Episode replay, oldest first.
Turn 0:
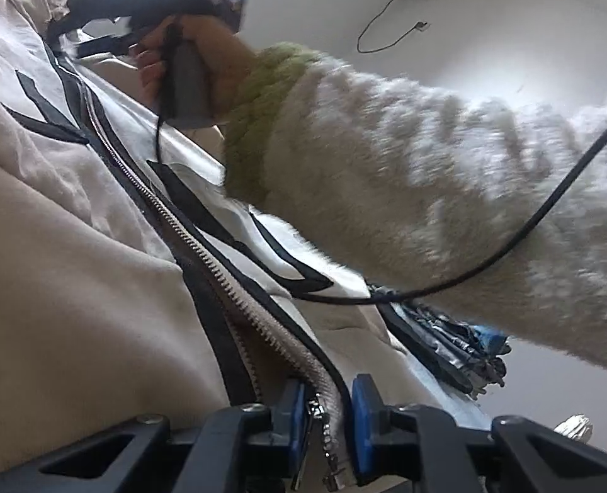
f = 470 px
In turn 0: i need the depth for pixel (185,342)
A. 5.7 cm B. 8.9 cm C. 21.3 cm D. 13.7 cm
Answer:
D
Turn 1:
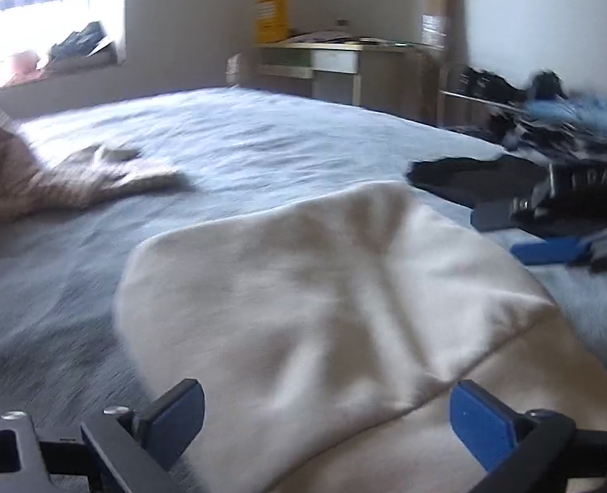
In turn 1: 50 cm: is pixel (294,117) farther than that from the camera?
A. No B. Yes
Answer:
B
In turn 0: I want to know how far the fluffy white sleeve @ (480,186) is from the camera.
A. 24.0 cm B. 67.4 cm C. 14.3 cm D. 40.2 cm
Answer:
A
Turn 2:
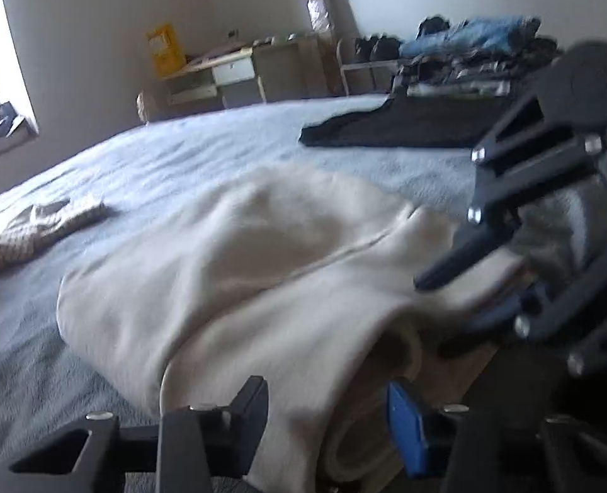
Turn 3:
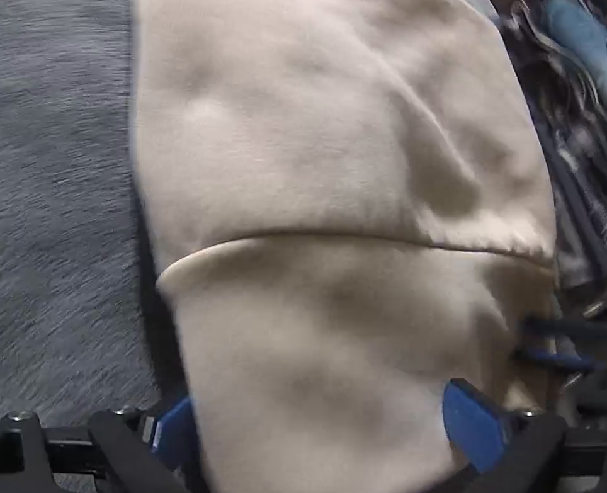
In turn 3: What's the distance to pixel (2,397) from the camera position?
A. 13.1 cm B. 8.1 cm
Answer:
A
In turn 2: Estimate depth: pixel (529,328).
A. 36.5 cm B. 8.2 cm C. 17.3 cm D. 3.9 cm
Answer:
C
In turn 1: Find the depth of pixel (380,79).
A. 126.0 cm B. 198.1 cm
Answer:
B
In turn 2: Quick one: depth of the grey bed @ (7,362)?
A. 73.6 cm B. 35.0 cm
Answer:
B
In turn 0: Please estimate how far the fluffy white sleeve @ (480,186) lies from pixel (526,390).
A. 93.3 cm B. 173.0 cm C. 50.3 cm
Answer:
B
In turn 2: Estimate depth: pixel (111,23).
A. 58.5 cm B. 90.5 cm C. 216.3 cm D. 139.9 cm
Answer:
C
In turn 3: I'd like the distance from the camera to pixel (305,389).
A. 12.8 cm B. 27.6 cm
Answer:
A
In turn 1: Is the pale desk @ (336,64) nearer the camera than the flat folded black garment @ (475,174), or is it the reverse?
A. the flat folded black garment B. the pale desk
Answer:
A
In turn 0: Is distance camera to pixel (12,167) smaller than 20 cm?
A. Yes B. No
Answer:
A
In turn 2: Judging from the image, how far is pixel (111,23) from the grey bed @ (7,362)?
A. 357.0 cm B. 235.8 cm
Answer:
B
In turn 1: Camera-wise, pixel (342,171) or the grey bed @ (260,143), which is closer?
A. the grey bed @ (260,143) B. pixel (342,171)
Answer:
B
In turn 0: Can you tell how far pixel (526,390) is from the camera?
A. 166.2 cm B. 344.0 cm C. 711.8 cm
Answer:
A
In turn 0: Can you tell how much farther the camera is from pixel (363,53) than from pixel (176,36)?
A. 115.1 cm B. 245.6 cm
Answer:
B
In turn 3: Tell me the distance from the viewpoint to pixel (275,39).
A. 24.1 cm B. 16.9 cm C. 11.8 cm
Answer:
B
